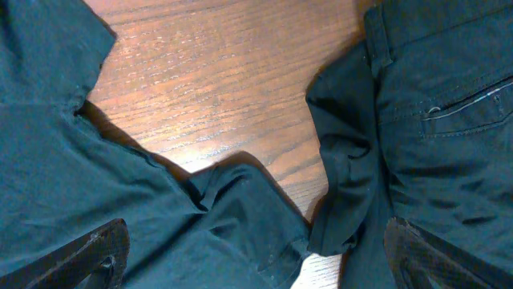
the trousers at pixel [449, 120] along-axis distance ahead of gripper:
13 cm
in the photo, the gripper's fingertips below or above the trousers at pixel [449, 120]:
below
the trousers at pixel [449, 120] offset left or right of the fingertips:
right 16 cm
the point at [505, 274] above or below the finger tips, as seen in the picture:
below
